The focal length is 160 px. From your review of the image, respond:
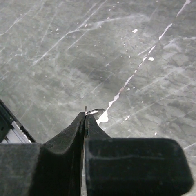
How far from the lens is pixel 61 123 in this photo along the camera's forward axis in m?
0.308

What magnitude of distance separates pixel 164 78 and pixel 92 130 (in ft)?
0.632

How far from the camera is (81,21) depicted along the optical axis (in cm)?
31.8

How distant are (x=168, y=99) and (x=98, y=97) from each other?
114 millimetres

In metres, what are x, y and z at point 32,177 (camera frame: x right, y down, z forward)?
(-0.012, 0.015, 0.029)

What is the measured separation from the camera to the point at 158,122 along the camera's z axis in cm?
24.8

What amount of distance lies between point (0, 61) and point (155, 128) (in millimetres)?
386

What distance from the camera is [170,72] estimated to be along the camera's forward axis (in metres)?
0.249

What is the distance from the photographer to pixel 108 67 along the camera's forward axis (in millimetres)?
286

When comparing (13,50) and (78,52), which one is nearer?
(78,52)

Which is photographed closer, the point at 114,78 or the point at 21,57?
the point at 114,78

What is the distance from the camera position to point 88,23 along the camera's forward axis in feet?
1.021

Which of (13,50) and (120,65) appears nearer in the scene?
(120,65)

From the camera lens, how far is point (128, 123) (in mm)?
263

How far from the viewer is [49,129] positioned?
316 millimetres

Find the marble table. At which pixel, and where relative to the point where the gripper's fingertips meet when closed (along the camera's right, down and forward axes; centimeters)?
[154,45], offset (10.1, -10.1, 11.2)

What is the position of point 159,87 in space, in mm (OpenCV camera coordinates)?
(95, -16, 252)

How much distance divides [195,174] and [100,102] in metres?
0.173
